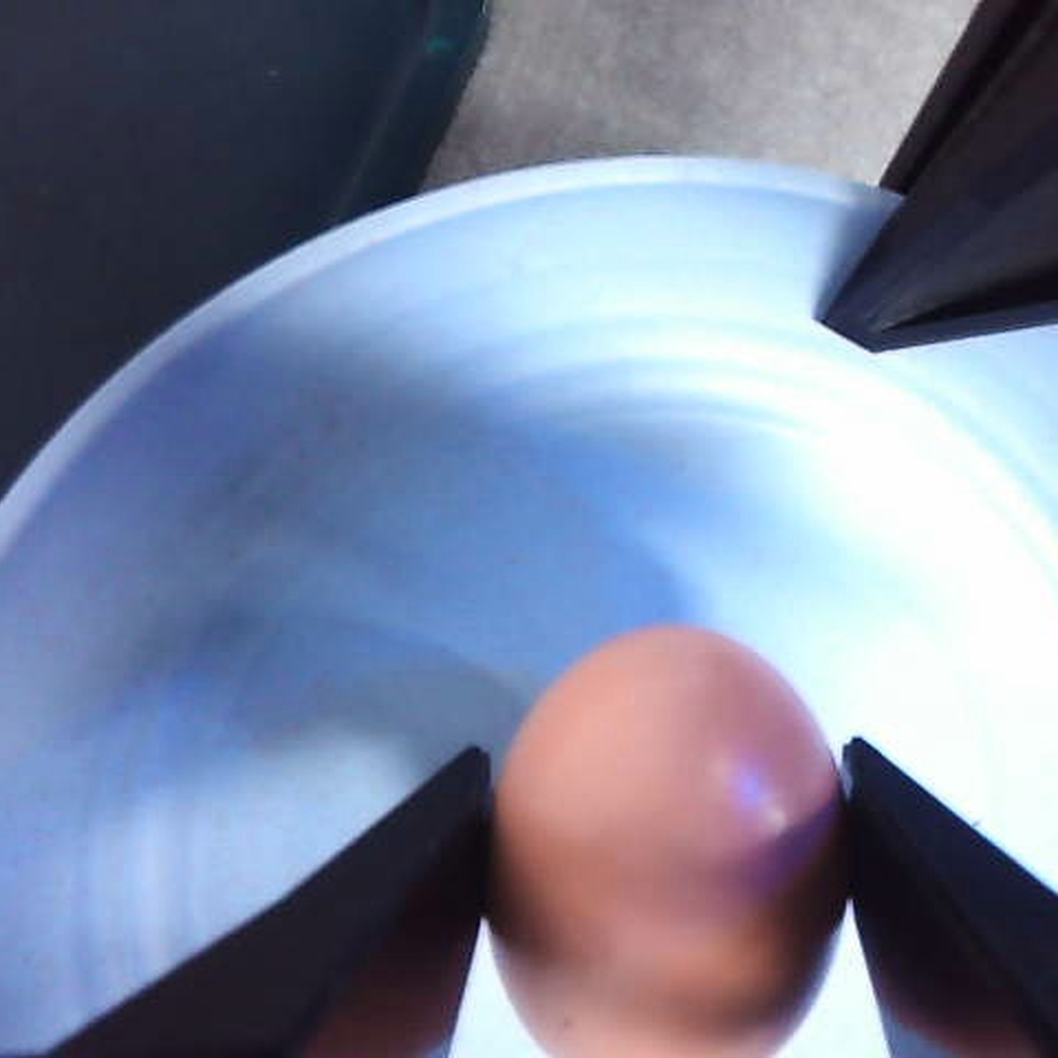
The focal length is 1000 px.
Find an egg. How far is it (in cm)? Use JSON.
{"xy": [668, 871], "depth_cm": 9.7}
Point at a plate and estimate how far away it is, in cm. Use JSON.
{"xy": [536, 413], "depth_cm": 17.0}
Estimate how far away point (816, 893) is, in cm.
10.3
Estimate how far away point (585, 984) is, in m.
0.099
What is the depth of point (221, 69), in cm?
20.7
